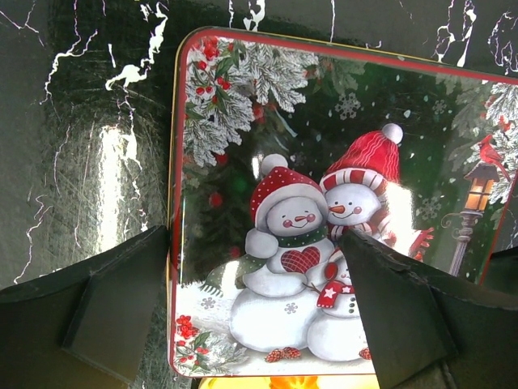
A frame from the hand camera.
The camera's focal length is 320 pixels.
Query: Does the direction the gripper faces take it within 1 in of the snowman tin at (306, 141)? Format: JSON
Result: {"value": false}
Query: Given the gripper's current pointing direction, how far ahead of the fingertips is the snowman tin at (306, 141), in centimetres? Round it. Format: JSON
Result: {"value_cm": 2}
